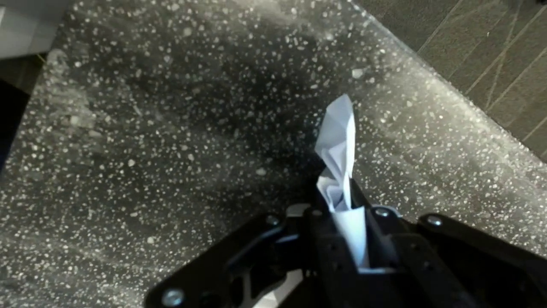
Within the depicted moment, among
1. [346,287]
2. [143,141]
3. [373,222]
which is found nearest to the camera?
[346,287]

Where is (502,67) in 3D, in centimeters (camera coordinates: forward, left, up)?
(95.3, -69.4, 26.8)

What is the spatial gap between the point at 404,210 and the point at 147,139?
15.4 cm

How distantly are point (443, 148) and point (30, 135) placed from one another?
221 millimetres

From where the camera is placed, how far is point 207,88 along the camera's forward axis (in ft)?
0.51

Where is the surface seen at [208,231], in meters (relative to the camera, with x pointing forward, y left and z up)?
(0.192, 0.040, -0.047)

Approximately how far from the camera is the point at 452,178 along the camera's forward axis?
18.4 centimetres

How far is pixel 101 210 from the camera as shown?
0.598 ft

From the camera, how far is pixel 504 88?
979mm

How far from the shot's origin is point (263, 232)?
111mm

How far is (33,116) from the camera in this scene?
6.21 inches

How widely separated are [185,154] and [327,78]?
3.35 inches

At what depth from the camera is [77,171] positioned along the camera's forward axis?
17.1cm

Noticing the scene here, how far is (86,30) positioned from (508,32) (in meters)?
1.13

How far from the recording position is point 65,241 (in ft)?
0.62

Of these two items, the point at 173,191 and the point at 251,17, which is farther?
the point at 173,191

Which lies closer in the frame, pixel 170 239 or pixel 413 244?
pixel 413 244

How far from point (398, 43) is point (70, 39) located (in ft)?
0.50

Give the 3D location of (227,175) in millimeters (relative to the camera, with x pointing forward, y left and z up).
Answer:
(177, 26, -11)

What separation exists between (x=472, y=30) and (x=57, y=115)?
3.517 ft

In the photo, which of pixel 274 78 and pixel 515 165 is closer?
pixel 274 78

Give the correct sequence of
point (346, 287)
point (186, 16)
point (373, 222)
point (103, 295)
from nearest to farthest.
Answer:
point (346, 287) → point (373, 222) → point (186, 16) → point (103, 295)

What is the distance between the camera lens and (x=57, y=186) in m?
0.17
